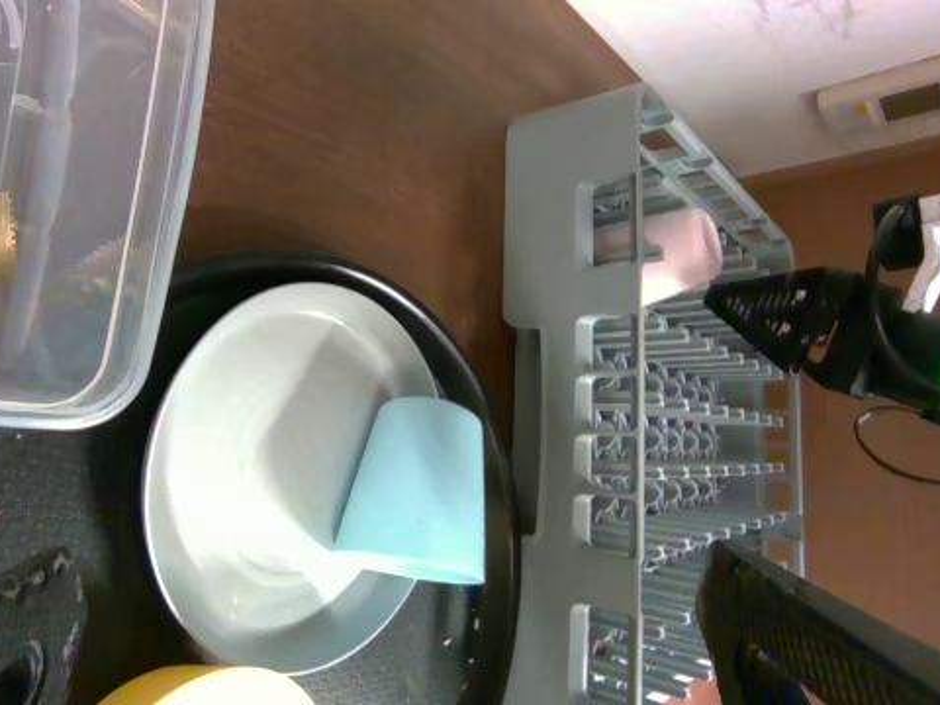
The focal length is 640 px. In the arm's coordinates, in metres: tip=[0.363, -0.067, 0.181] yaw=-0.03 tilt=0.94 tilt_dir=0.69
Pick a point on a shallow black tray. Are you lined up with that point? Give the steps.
Shallow black tray: pixel (30, 490)
Spot straight below the gripper: (6, 481)
Error right in the image ≈ 0.009 m
Error up in the image ≈ -0.004 m
Image right, in the arm's axes = (cos(yaw), sin(yaw)) = (cos(-0.03), sin(-0.03)) = (1.000, -0.030)
Image up, in the arm's axes = (-sin(yaw), cos(yaw)) = (0.030, 1.000)
Move = error right × image right + error up × image up = 0.009 × (1.000, -0.030) + (-0.004) × (0.030, 1.000) = (0.009, -0.004) m
Goal = tip + move = (0.363, -0.067) + (0.009, -0.004) = (0.372, -0.071) m
Length of the move = √(0.009² + (-0.004)²) = 0.010 m
Lined up (within 0.02 m)? 0.010 < 0.02, so yes
